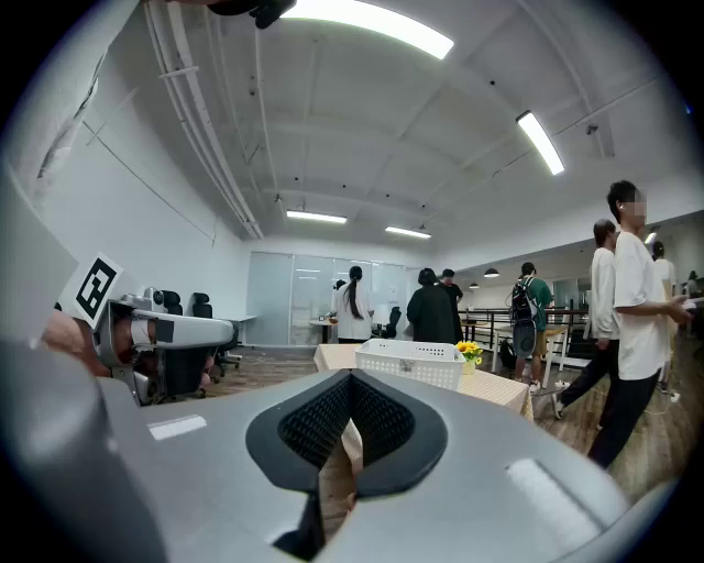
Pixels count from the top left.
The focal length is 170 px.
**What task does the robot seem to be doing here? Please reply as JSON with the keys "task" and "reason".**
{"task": "unclear", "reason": "no object is visibly being handled"}

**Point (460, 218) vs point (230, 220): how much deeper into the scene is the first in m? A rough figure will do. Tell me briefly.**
The difference in camera distance, point (460, 218) minus point (230, 220), is 1.2m.

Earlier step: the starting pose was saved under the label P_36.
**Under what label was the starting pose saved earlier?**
P_36

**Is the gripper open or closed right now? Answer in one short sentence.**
The gripper looks closed, with its tips meeting.

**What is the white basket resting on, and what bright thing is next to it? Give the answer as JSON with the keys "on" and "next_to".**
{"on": "table with a cloth", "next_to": "yellow flowers"}

